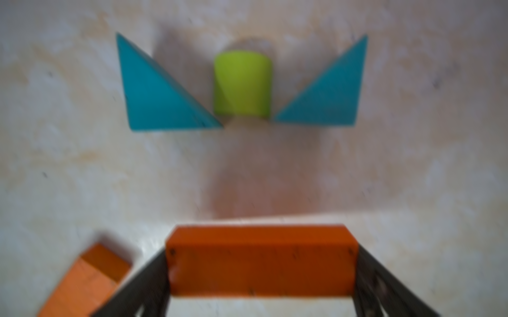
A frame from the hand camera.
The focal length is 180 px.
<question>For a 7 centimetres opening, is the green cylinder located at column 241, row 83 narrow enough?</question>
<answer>yes</answer>
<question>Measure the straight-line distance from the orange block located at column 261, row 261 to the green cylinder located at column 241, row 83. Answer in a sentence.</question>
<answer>The Euclidean distance from the orange block located at column 261, row 261 to the green cylinder located at column 241, row 83 measures 8.4 centimetres.</answer>
